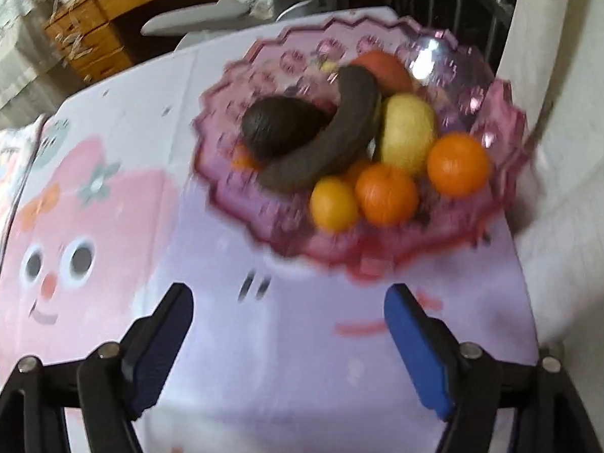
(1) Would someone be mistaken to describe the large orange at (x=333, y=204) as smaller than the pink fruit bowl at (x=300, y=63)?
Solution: No
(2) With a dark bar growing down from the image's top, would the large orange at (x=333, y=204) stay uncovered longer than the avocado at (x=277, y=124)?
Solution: Yes
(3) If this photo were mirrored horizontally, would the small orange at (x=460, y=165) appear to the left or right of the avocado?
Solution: Left
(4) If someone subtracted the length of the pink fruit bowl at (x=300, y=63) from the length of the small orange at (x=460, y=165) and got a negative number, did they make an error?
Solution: No
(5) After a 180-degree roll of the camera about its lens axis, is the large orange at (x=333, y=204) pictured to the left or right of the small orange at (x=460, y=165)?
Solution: Right
